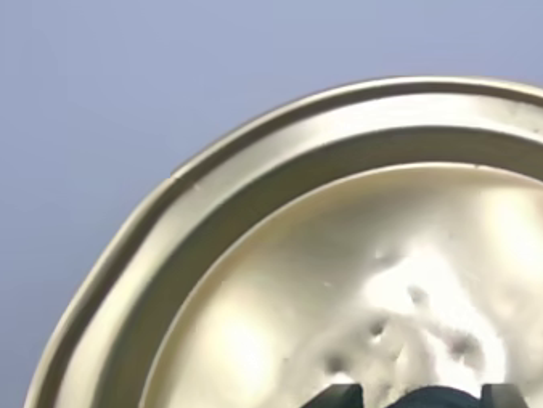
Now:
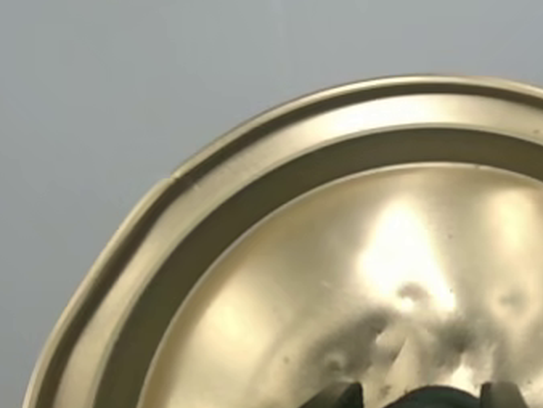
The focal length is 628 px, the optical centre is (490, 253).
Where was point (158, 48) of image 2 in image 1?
out of view
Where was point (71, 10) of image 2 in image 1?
out of view
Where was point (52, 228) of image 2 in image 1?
out of view
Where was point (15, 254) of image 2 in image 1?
out of view
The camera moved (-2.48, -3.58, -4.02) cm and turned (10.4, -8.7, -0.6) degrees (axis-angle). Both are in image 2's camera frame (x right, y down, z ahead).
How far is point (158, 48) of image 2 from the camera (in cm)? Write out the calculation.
In image 1: out of view, so can't triangulate
Depth by eye ≈ 25.8 cm
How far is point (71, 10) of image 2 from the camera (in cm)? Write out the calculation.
In image 1: out of view, so can't triangulate
Depth by eye ≈ 26.5 cm
